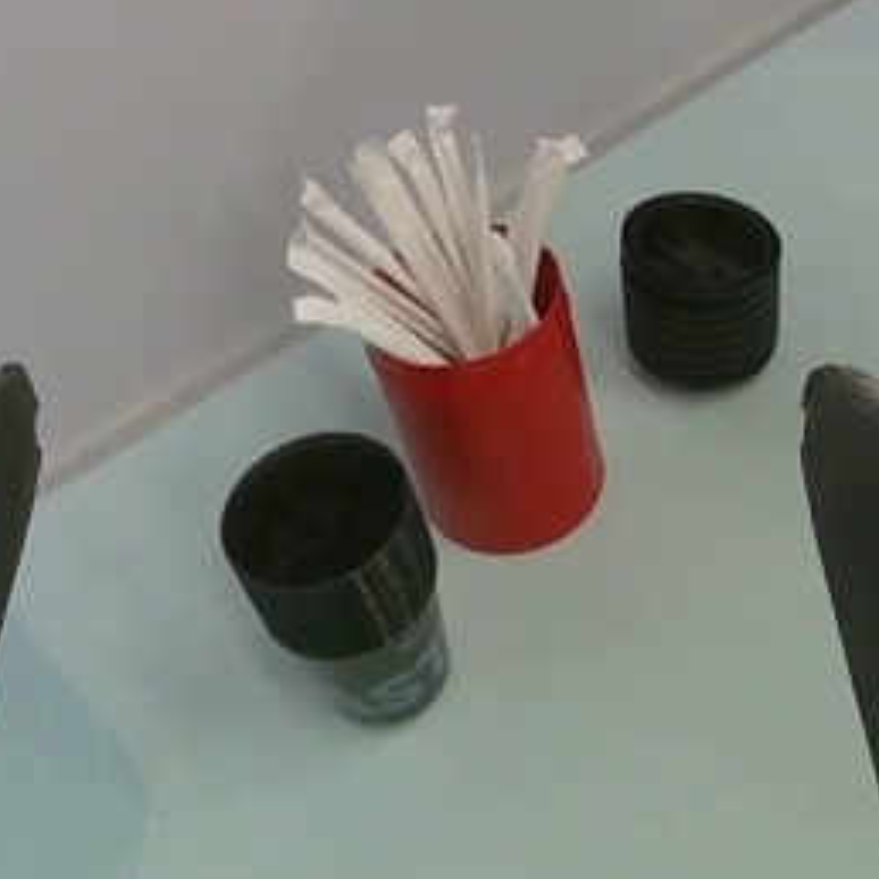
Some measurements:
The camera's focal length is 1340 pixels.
[request] How about the black cup at (328, 546), does it exceed 3.4 centimeters across? True or false?
[reply] True
[request] From the image, estimate how long the black cup at (328, 546) really is. I need it in cm. Leave out the unit.
[reply] 14.7
[request] Tell me how far into the scene the black cup at (328, 546) sits, measured from the camera. I need it in cm. Leave out the unit.
[reply] 65.5
[request] Compute the norm of the vector from the black cup at (328, 546) to the red cup at (495, 427). I need it in cm. Leave out the unit.
[reply] 10.1
[request] Tell me how far into the scene the red cup at (495, 427) sits, measured from the camera. I need it in cm. Leave out the unit.
[reply] 66.0
